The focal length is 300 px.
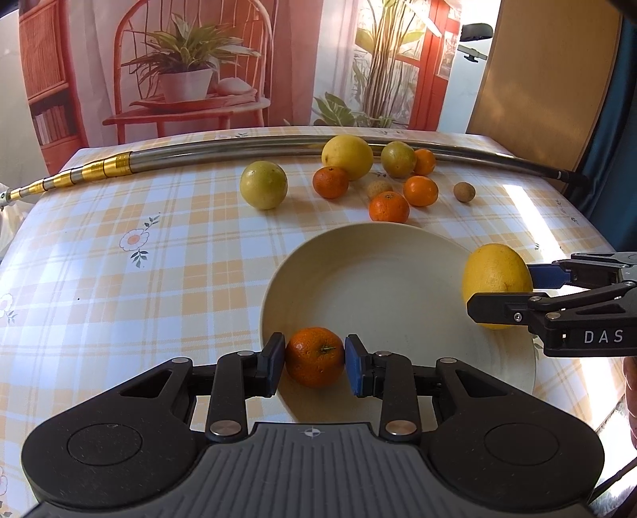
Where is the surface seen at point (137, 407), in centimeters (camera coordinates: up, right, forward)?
(-3.5, -4.5, 6.0)

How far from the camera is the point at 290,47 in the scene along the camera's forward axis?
0.588 m

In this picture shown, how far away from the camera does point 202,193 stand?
30.3 cm

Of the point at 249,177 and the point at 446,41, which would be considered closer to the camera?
the point at 249,177

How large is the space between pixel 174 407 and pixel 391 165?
0.349 metres

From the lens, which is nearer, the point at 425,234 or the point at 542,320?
the point at 542,320

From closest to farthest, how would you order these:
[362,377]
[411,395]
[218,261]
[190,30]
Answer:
[411,395] < [362,377] < [218,261] < [190,30]

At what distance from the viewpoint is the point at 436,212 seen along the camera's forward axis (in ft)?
1.043

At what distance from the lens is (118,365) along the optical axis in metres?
0.163

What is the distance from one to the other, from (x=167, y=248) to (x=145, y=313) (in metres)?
0.070

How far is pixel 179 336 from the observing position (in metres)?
0.186

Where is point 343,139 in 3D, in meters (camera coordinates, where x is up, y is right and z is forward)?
(0.145, 0.035, 0.311)

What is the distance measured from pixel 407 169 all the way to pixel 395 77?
1.714ft

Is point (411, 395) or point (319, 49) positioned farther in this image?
point (319, 49)

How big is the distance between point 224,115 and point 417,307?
0.719 metres

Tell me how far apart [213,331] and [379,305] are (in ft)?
0.394

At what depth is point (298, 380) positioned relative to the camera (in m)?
0.141

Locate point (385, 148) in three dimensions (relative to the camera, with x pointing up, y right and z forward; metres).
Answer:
(0.150, 0.092, 0.344)

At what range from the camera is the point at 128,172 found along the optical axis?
31.9 cm

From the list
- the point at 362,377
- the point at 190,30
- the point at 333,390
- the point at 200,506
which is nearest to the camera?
the point at 200,506

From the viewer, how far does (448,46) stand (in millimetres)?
591

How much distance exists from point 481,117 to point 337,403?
0.776m

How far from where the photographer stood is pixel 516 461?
1.60 inches
